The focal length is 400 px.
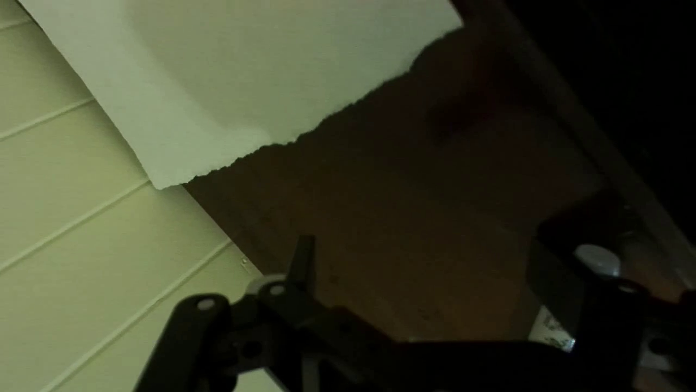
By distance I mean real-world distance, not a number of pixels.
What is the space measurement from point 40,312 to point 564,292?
0.306 meters

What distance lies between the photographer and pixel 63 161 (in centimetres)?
30.5

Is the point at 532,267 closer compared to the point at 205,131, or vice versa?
the point at 532,267

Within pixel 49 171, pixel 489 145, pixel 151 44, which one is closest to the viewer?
pixel 489 145

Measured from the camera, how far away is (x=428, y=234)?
192mm

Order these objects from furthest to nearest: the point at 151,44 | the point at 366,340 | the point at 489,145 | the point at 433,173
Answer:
1. the point at 151,44
2. the point at 433,173
3. the point at 489,145
4. the point at 366,340

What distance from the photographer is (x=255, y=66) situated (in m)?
0.193

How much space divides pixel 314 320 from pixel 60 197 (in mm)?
287

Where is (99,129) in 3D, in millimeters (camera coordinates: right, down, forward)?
(-206, -57, 328)

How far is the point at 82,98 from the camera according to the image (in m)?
0.332

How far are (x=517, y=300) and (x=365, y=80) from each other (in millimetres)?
119

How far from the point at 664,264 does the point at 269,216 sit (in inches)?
8.47

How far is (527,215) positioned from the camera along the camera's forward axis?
0.154m

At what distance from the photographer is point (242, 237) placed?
32.0 cm

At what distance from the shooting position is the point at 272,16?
0.170 metres

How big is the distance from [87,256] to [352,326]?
0.892ft

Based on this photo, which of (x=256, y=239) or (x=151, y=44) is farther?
(x=256, y=239)

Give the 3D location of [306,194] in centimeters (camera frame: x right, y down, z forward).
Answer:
(-2.6, -0.2, 23.4)

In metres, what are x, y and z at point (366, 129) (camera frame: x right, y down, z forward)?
(0.007, -0.031, 0.177)

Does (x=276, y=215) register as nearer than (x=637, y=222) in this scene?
No

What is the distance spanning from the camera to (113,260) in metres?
0.293

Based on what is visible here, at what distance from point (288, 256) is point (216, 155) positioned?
8.9 cm

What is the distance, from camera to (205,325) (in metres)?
0.098
